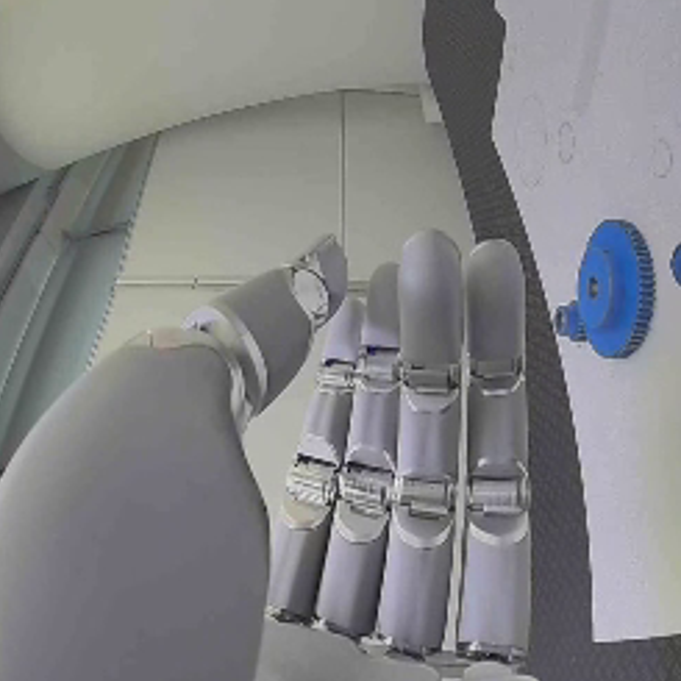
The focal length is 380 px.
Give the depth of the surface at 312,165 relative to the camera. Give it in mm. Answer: 1536 millimetres
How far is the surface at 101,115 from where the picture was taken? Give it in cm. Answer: 125.7 centimetres
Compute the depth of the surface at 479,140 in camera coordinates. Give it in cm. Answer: 41.9 centimetres
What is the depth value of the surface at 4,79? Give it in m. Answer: 0.956 metres
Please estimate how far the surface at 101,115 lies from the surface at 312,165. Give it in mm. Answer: 888 millimetres
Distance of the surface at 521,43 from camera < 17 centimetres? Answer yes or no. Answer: No
